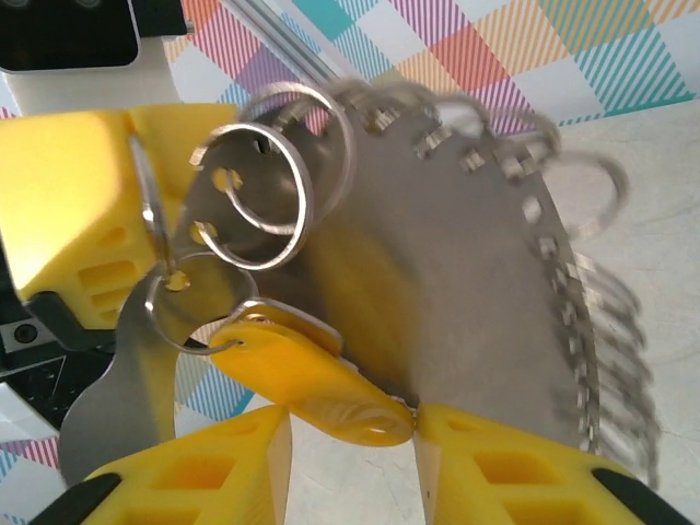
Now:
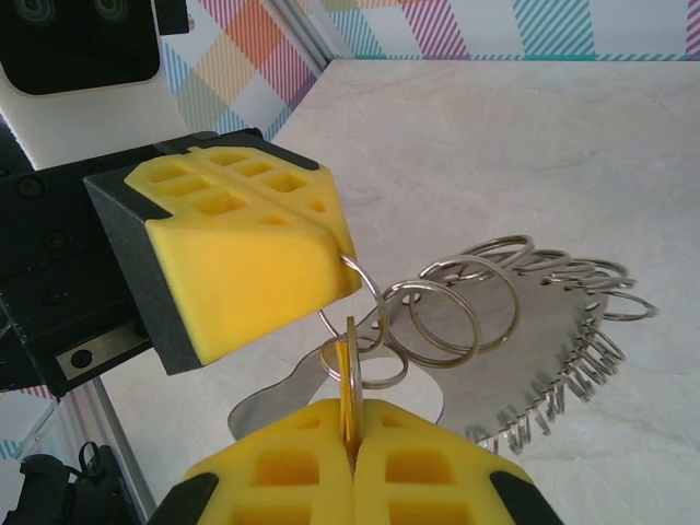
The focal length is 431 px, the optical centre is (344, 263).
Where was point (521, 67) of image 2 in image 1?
[601, 124]
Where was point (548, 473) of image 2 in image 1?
out of view
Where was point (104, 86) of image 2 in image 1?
moved
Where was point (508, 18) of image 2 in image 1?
[576, 80]
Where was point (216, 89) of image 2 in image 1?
hidden
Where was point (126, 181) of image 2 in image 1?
moved
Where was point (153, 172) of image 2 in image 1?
moved
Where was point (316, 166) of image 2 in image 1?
moved
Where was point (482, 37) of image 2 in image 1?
[554, 105]
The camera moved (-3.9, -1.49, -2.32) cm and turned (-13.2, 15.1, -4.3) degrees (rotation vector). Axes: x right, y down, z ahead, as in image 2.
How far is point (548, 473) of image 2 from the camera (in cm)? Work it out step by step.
Same point in image 1: out of view, so can't triangulate
Depth by eye ≈ 31.6 cm
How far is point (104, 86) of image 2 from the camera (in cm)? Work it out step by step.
Same point in image 1: it moved, so can't triangulate
Depth by eye ≈ 12.8 cm
